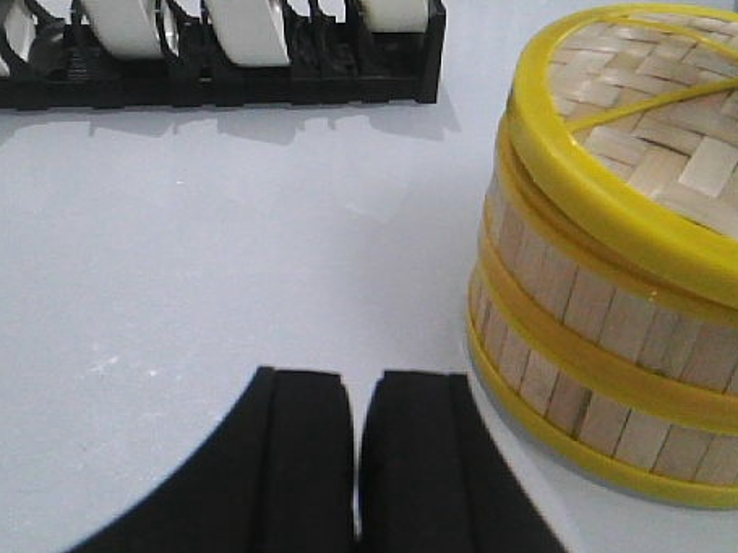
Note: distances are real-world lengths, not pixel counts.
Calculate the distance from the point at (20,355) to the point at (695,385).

About 335 millimeters.

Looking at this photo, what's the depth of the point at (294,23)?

About 687 millimeters.

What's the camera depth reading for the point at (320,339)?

About 450 millimeters.

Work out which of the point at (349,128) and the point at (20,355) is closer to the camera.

The point at (20,355).

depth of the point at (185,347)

About 438 millimeters.

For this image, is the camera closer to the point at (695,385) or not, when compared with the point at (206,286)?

Yes.

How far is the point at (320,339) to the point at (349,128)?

About 231 millimeters.

